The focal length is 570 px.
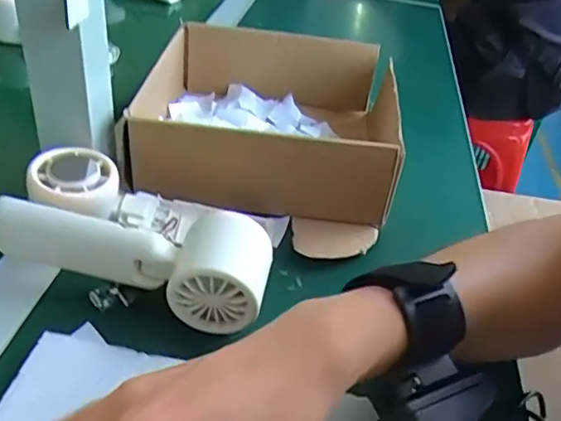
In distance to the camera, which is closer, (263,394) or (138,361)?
(263,394)

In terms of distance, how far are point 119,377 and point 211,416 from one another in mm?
112

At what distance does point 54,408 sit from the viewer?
0.933 ft

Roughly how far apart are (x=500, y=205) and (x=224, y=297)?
1.082 m

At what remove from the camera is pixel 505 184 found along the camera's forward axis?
5.008 ft

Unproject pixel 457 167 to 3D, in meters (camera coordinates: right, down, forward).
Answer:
(0.229, -0.055, 0.738)

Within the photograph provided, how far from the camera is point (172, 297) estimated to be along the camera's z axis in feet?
1.089

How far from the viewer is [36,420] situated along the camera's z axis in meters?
0.278

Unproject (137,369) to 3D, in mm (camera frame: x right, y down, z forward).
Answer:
(-78, 87, 310)

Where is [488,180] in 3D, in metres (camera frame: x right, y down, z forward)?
(0.559, -0.081, 1.528)

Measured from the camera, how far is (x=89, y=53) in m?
0.363

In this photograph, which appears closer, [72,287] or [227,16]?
[72,287]

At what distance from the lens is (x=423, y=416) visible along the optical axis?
0.848 ft

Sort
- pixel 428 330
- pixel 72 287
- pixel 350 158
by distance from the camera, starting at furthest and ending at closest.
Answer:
pixel 350 158, pixel 72 287, pixel 428 330

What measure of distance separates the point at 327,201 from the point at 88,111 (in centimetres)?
18.1

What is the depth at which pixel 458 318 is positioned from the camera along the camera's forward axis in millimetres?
276

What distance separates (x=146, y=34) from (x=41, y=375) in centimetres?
71.4

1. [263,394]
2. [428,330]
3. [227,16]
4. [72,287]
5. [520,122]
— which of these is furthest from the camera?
[520,122]

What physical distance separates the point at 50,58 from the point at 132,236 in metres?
0.129

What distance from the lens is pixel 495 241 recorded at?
1.107ft

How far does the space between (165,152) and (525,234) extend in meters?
0.247

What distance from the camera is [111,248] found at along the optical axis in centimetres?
33.6

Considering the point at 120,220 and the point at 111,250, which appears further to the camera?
the point at 120,220
